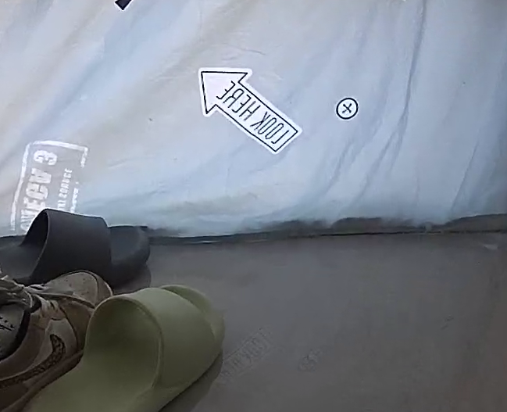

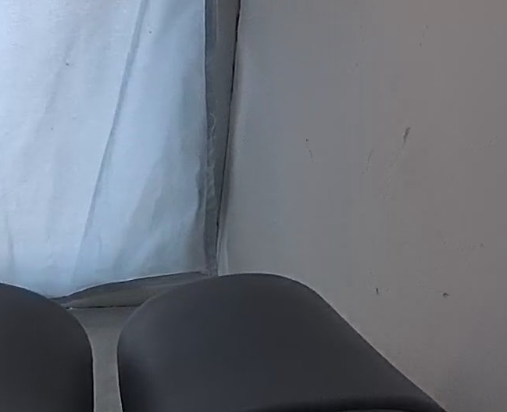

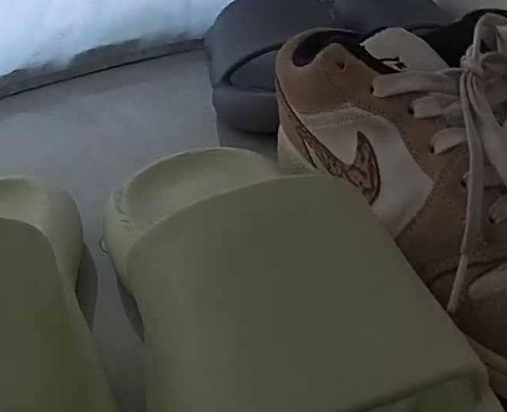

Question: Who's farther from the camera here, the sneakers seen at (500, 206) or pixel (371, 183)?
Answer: pixel (371, 183)

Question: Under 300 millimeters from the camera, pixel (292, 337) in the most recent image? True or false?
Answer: true

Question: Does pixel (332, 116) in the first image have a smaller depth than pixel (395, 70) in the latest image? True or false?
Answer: false

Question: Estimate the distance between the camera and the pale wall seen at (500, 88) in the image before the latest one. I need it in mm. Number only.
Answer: 259

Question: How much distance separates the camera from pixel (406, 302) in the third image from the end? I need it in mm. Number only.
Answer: 695

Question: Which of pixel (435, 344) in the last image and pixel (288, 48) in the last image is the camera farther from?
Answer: pixel (288, 48) in the last image

